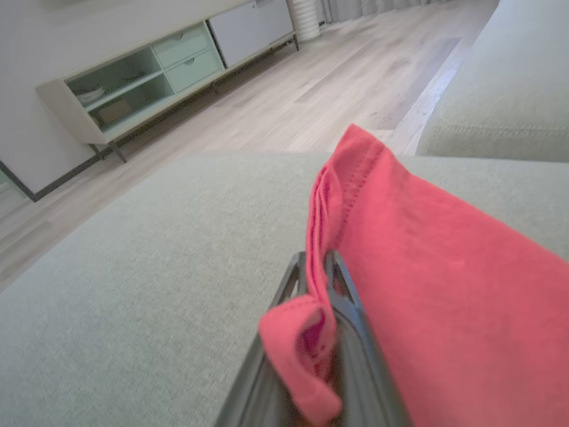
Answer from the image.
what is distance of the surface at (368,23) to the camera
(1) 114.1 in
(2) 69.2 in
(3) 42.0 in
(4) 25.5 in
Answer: (1)
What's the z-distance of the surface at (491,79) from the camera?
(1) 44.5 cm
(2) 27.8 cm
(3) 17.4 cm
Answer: (1)
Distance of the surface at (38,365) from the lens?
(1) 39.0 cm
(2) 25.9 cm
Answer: (2)
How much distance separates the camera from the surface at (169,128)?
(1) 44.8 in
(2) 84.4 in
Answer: (2)
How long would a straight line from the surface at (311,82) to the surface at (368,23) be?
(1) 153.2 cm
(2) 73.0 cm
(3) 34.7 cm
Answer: (1)
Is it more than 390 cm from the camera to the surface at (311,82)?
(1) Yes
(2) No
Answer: (2)
